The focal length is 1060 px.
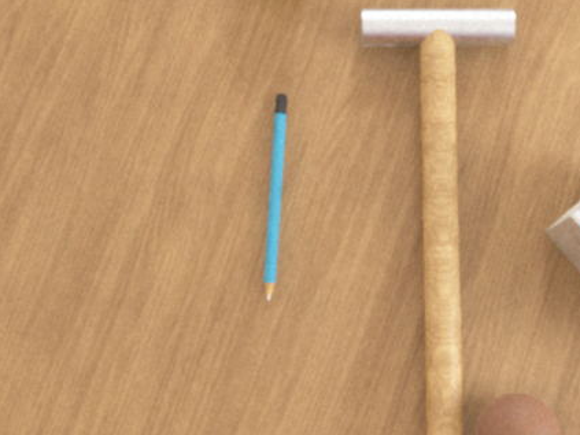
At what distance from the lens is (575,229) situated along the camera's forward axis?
27.35 inches

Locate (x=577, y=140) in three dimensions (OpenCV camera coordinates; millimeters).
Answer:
(212, -56, 770)

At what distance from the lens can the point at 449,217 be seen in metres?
0.739

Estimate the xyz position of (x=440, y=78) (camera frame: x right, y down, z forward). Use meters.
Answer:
(0.108, -0.099, 0.753)

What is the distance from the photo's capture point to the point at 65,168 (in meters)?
0.776

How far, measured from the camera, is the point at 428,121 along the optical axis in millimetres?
752

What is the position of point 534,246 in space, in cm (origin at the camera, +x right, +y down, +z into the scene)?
(17.6, 2.1, 76.0)

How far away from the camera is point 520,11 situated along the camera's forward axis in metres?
0.785

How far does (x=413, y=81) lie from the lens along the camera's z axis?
0.779 metres

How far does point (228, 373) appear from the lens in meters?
0.753

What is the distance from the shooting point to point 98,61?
2.582 feet

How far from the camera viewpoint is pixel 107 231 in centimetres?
76.9
